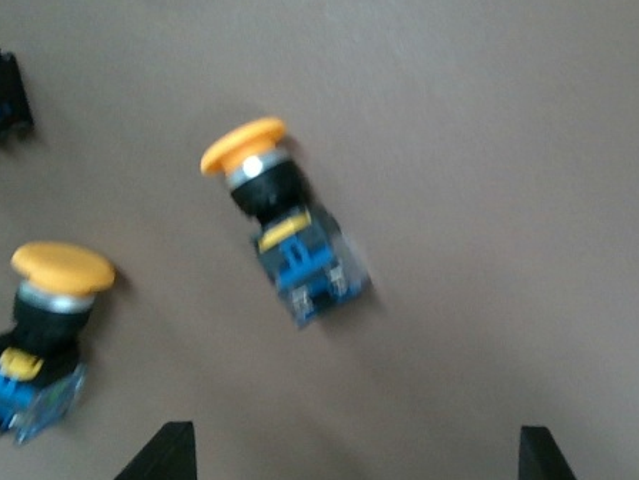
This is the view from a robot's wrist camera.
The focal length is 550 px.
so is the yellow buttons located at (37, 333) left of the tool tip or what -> yes
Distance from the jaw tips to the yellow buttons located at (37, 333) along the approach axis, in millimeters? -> 66 millimeters
